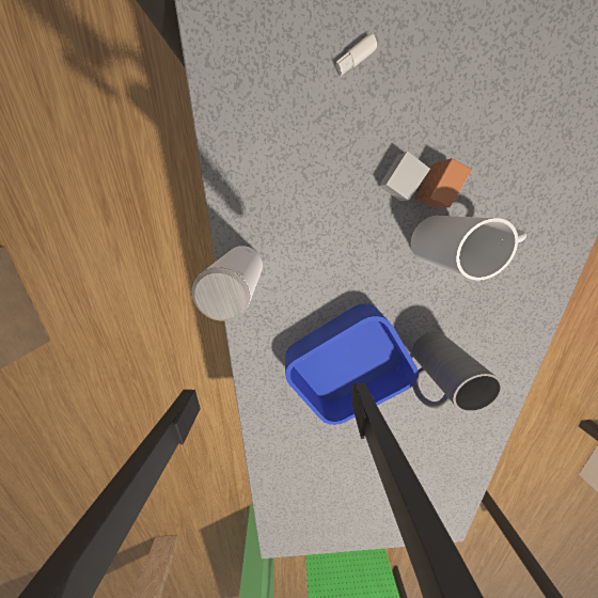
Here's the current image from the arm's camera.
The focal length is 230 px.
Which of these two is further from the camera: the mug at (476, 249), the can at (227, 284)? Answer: the mug
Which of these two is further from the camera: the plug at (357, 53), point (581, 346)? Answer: point (581, 346)
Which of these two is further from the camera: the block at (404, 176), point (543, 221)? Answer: point (543, 221)
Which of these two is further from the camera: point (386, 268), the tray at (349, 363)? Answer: the tray at (349, 363)
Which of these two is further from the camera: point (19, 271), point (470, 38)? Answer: point (19, 271)
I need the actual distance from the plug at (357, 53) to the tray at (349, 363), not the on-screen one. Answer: 40.9 centimetres
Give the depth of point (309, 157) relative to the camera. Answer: 29.2 centimetres
